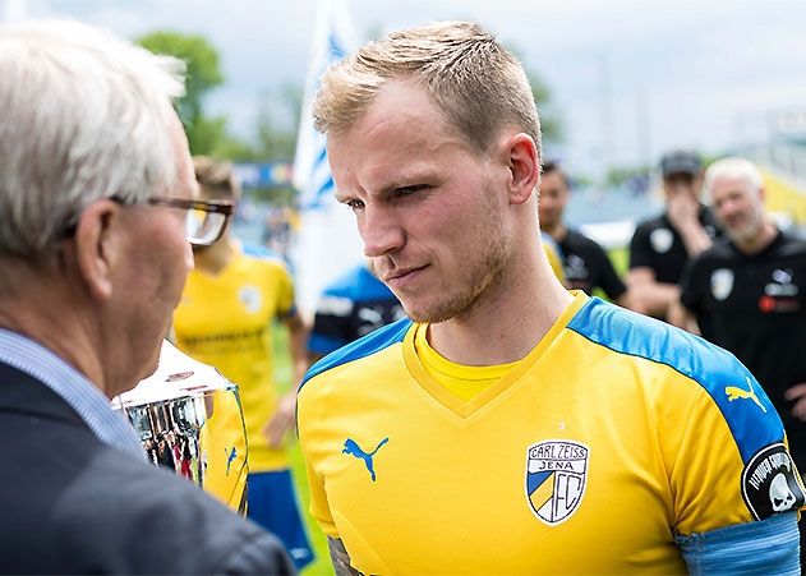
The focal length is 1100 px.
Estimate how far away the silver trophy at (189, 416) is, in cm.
191.0
